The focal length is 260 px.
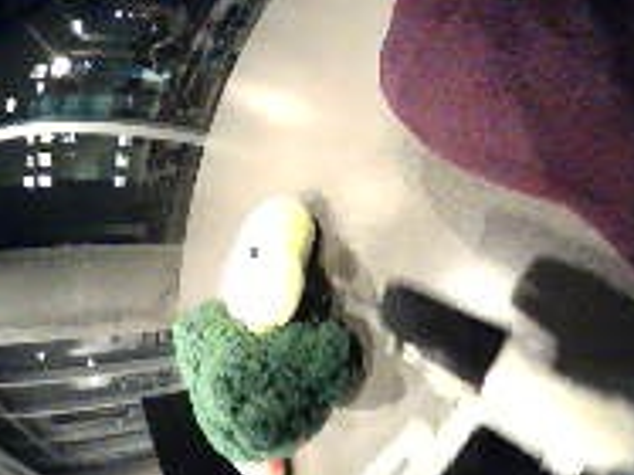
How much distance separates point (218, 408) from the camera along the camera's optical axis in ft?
0.30

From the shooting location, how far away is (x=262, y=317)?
13.1 centimetres

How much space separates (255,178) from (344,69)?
0.15m

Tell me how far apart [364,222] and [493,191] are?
0.07m

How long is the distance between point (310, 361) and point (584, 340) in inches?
4.72

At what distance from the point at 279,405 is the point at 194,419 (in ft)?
1.30

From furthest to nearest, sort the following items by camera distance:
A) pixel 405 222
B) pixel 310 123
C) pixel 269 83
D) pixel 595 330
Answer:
1. pixel 269 83
2. pixel 310 123
3. pixel 405 222
4. pixel 595 330

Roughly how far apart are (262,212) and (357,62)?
126 millimetres

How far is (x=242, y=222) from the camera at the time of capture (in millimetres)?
312

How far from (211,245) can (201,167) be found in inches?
8.26

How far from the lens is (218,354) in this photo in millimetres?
124

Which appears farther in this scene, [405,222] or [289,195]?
[289,195]

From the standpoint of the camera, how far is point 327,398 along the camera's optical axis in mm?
115

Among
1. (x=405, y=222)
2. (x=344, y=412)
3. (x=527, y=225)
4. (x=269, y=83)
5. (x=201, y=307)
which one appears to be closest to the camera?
(x=527, y=225)

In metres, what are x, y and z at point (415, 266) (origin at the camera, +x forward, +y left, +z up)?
(0.119, -0.048, -0.013)

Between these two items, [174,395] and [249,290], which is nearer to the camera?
[249,290]

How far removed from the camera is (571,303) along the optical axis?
2.37 inches

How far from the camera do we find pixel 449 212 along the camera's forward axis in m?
0.11

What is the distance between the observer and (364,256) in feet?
0.48

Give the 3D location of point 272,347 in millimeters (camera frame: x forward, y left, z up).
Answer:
(122, 24, -54)

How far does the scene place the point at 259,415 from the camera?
92 mm

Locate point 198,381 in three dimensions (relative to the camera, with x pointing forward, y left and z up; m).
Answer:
(0.133, 0.074, -0.081)

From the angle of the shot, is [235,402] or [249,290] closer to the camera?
[235,402]
